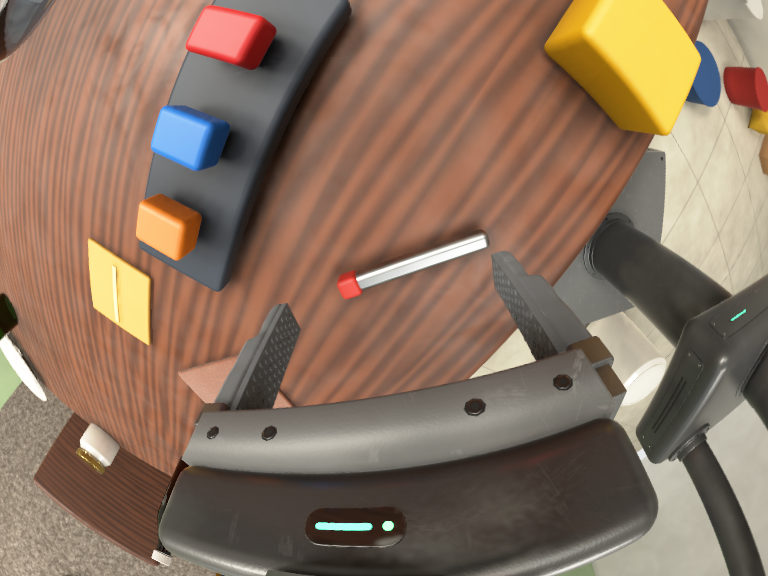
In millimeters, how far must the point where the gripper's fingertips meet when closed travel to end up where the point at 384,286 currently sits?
46

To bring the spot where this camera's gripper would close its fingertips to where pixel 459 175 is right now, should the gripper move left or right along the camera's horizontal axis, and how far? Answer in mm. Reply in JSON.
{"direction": "right", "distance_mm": 42}

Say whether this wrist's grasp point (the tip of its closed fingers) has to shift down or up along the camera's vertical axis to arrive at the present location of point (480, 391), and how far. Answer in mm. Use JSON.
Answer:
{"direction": "down", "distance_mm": 20}

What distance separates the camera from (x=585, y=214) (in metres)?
0.170

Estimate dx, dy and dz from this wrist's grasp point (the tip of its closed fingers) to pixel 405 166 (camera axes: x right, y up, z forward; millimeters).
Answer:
(10, 74, 7)

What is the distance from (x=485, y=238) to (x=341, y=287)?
0.308ft

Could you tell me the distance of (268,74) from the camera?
0.117m

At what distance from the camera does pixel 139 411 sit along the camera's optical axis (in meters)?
0.314

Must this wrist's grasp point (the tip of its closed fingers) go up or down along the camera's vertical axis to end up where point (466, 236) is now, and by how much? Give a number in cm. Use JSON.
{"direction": "up", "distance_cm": 3.5}

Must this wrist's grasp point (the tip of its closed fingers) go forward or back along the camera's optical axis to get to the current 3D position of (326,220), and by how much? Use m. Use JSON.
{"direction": "forward", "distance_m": 0.023}

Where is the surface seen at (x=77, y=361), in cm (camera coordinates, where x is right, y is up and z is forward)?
(-47.9, -11.5, 27.4)

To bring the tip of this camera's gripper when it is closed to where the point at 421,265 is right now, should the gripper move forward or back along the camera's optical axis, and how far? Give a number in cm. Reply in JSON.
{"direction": "forward", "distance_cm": 2.5}

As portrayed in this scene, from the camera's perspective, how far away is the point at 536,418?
50 mm

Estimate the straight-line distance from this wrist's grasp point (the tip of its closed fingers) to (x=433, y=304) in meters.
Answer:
0.063

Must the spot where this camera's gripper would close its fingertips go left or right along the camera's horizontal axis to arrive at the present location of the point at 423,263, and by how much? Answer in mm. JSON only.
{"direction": "right", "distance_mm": 21}

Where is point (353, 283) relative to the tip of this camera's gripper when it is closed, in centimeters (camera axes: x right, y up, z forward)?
(-2.2, 0.6, 2.9)

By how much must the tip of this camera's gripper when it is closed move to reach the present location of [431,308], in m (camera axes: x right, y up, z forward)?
(0.031, -0.011, 0.055)

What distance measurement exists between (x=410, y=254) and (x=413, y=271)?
0.42 inches

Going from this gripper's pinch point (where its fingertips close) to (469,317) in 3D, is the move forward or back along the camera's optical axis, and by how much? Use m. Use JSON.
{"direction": "forward", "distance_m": 0.058}
